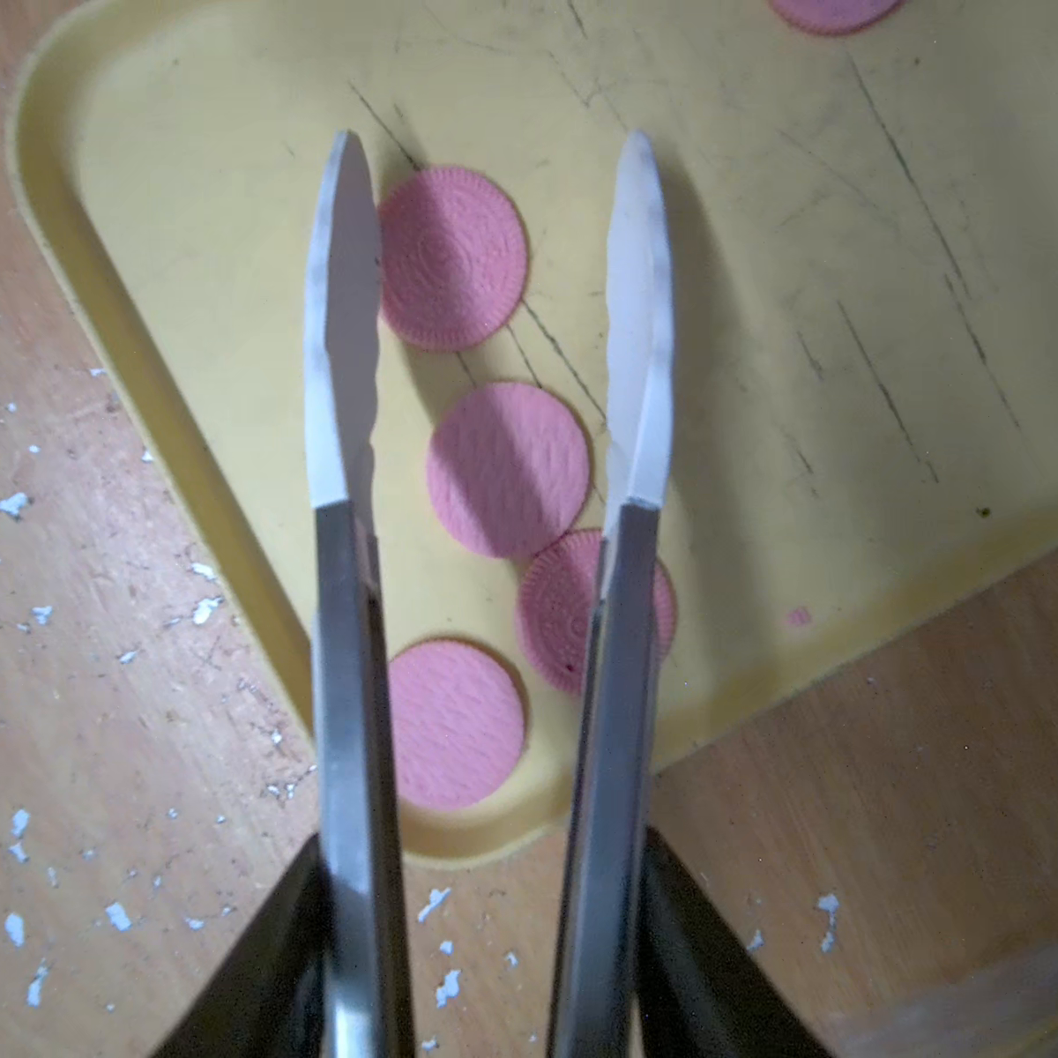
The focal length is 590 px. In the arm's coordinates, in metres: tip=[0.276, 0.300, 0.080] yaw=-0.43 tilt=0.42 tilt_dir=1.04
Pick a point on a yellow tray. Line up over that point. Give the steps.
Yellow tray: pixel (989, 200)
Where the gripper would land: (460, 713)
Offset right in the image ≈ 0.140 m
Offset up in the image ≈ 0.128 m
Image right, in the arm's axes = (cos(yaw), sin(yaw)) = (cos(-0.43), sin(-0.43)) = (0.909, -0.417)
Image up, in the arm's axes = (-sin(yaw), cos(yaw)) = (0.417, 0.909)
Move = offset right × image right + offset up × image up = 0.140 × (0.909, -0.417) + 0.128 × (0.417, 0.909) = (0.181, 0.058) m
Goal = tip + move = (0.276, 0.300) + (0.181, 0.058) = (0.457, 0.358) m
Distance to move = √(0.181² + 0.058²) = 0.190 m
Lined up before the move (within 0.02 m)? 0.190 ≥ 0.02, so no
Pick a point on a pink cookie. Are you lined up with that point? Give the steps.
Pink cookie: pixel (507, 450)
Where the gripper would land: (460, 713)
Offset right in the image ≈ 0.013 m
Offset up in the image ≈ 0.066 m
Image right, in the arm's axes = (cos(yaw), sin(yaw)) = (cos(-0.43), sin(-0.43)) = (0.909, -0.417)
Image up, in the arm's axes = (-sin(yaw), cos(yaw)) = (0.417, 0.909)
Move = offset right × image right + offset up × image up = 0.013 × (0.909, -0.417) + 0.066 × (0.417, 0.909) = (0.039, 0.055) m
Goal = tip + move = (0.276, 0.300) + (0.039, 0.055) = (0.315, 0.355) m
Distance to move = √(0.039² + 0.055²) = 0.067 m
Lined up (within 0.02 m)? 0.067 ≥ 0.02, so no
